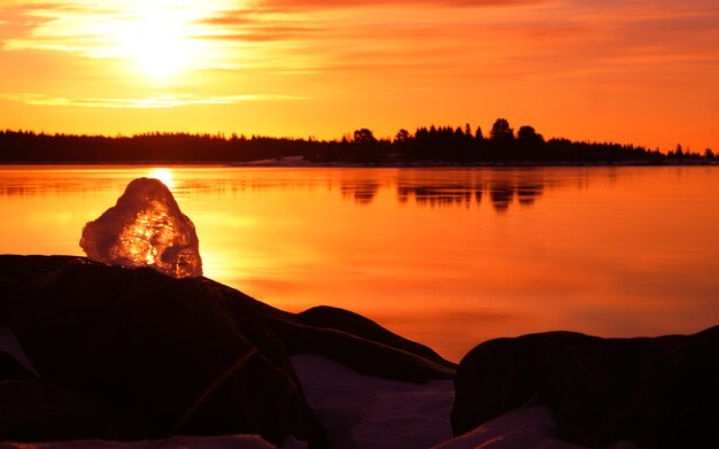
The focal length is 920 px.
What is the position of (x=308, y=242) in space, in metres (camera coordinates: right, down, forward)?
(-1.49, 0.54, 26.88)

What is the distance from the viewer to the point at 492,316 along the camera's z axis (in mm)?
15055

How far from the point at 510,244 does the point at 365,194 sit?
28.6m

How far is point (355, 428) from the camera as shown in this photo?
736 centimetres

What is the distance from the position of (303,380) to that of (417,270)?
1218 cm

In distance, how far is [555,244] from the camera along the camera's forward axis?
86.0 ft

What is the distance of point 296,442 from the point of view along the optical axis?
663 cm

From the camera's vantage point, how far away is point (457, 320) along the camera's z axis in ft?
47.8

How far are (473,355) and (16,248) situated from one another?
2091cm

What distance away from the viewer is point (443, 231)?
29891mm

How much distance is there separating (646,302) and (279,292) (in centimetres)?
666

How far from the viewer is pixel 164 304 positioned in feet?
21.6

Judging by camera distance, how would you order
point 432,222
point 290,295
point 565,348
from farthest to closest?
point 432,222
point 290,295
point 565,348

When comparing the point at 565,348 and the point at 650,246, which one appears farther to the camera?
the point at 650,246

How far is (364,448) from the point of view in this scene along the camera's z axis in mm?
6961

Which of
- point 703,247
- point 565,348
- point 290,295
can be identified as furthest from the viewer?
point 703,247

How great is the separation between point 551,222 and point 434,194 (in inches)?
794

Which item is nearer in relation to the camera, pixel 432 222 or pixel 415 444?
pixel 415 444

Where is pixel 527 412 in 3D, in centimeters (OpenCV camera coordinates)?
(113, 126, 617)

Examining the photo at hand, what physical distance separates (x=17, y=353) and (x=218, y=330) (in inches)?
83.1

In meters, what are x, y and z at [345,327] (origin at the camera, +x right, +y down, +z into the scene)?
(-0.16, 1.18, 10.54)

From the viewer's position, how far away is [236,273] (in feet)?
66.7

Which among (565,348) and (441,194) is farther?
(441,194)
